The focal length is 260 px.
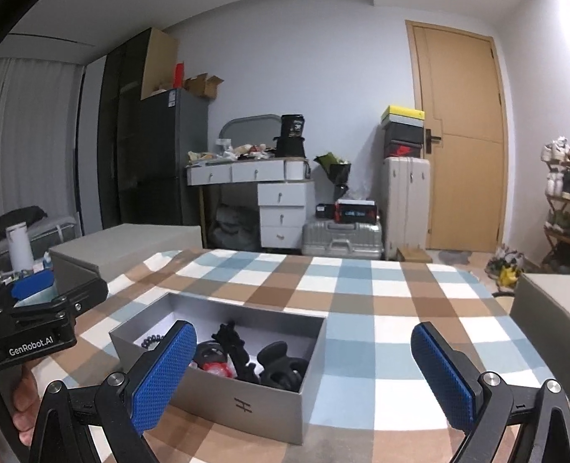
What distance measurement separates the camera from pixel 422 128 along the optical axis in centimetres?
146.2

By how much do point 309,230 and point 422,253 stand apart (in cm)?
69.2

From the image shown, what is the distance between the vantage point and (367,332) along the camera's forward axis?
28.5 cm

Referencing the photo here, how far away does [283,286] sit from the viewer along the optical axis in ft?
1.408

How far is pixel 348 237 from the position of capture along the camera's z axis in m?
1.434

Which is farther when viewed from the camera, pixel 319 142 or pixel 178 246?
pixel 319 142

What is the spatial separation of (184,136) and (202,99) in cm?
48.1

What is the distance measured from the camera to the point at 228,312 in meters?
0.246

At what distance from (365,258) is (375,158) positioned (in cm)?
94.8

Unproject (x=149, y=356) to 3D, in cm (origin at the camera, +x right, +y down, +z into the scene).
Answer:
(-4.9, 4.3, 7.5)

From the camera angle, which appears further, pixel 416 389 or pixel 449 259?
pixel 449 259

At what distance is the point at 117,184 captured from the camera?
87.42 inches

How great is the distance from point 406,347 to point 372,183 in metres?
1.910

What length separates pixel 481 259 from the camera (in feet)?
5.347

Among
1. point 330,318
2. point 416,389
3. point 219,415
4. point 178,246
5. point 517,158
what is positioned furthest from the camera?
point 517,158

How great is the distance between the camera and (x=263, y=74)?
2024 mm

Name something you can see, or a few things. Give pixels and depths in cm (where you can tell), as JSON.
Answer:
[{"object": "grey open box", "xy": [231, 400], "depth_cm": 14.7}, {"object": "black coiled hair tie", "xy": [151, 340]}]

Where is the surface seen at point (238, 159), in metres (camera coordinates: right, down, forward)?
(-0.349, -0.540, 1.861)
